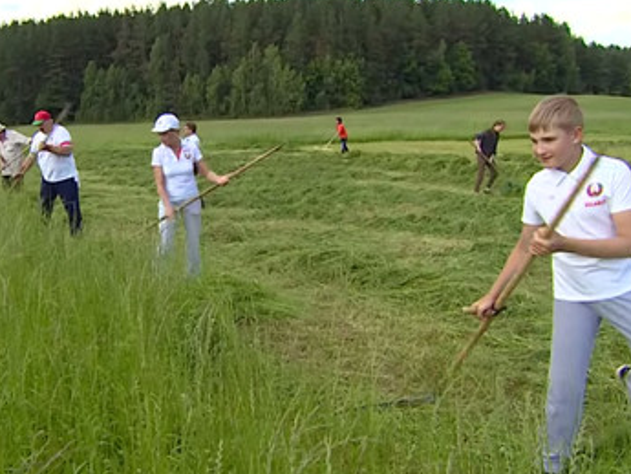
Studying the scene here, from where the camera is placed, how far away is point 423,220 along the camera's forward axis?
405 inches

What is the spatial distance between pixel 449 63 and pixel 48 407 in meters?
77.2

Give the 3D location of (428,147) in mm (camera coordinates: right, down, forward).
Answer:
(4035, -3201, 25847)

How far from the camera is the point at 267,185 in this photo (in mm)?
14728

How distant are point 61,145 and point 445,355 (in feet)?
16.7

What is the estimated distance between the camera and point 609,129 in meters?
32.8

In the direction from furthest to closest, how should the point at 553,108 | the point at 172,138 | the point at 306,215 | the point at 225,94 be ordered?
the point at 225,94, the point at 306,215, the point at 172,138, the point at 553,108

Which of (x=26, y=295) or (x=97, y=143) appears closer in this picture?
(x=26, y=295)

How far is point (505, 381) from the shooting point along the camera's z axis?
4.32 meters

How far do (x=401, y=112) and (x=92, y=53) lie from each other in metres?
36.5

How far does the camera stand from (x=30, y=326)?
10.3 ft

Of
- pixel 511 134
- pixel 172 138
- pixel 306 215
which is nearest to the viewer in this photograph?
pixel 172 138

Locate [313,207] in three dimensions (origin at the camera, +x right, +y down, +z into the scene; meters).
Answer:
(-0.03, -0.48, 11.78)

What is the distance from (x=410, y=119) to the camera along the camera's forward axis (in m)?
48.5

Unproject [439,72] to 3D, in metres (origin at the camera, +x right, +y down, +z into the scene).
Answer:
(12.68, -16.82, 73.84)

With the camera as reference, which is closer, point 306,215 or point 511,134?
point 306,215

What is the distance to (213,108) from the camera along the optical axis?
7079 centimetres

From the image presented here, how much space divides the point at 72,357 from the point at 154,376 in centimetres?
37

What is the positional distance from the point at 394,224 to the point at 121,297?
7.13 metres

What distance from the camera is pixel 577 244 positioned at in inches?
111

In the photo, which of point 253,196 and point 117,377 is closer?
point 117,377

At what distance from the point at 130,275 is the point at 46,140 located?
4.61 metres

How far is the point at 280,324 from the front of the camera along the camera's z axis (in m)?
5.31
